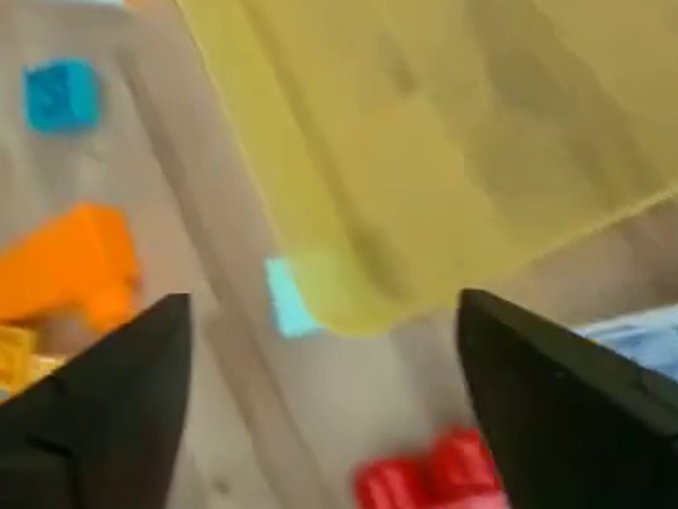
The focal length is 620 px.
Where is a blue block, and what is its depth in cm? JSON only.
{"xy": [61, 84], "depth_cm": 33.3}
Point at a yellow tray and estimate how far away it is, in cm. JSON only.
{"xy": [506, 55], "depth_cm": 26.4}
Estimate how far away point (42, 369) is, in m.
0.330
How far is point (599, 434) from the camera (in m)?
0.068
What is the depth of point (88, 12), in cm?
35.5
